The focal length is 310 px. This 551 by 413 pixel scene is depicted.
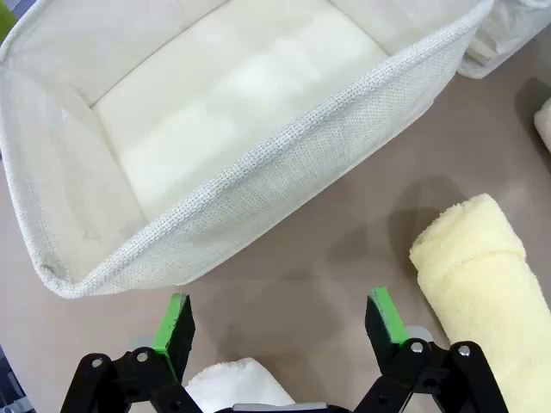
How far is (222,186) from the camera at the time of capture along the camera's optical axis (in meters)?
0.110

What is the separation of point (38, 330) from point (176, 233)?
299 millimetres

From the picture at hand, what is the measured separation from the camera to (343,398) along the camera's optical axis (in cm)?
22.1

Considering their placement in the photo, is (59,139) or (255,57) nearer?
(59,139)

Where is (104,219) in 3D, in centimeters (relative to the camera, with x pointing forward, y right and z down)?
(19.8, -12.0, 0.6)

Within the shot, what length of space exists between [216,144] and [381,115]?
15.2 cm

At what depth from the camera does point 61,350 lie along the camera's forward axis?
0.256 meters

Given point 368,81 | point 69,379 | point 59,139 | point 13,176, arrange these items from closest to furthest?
point 368,81
point 13,176
point 59,139
point 69,379

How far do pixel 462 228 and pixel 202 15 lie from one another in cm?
29.4

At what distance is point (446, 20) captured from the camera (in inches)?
6.03

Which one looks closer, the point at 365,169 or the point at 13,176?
the point at 13,176

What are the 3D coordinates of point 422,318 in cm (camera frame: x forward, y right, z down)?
(22.1, 11.8, 8.6)

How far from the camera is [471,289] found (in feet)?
0.520

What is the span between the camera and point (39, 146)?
16.2cm

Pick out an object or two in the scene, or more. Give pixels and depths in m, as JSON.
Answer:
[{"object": "table", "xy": [345, 249], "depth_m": 0.235}, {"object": "yellow towel", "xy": [481, 284], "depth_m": 0.154}]

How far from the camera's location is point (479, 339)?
161mm

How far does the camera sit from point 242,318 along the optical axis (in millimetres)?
239

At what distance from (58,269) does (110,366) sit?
7.4 cm
